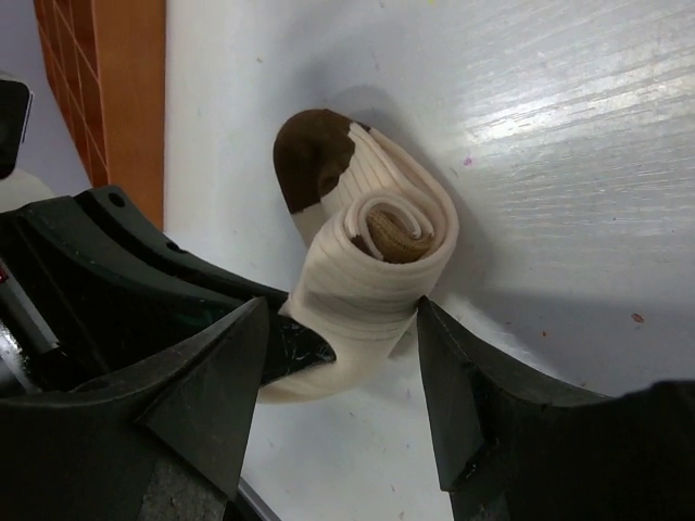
Q1. Tell me how far into the scene pixel [317, 71] sits, measured from the camera. In centimetres, please. Return JSON.
A1. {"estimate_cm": 19.2}

Q2. closer to camera: pixel [114, 134] or pixel [324, 154]? Return JSON.
A2. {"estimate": "pixel [324, 154]"}

Q3. From where the camera sits, does pixel [407, 23] lie nearer than pixel [530, 130]? Return JSON.
A3. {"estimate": false}

Q4. Give me the depth of pixel [462, 479]. In centimetres, please. Return JSON.
A4. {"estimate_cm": 8.5}

Q5. Find the real distance, not the image one, between pixel [462, 479] and pixel [324, 154]. In centimetres, please. Return JSON.
A5. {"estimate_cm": 12.8}

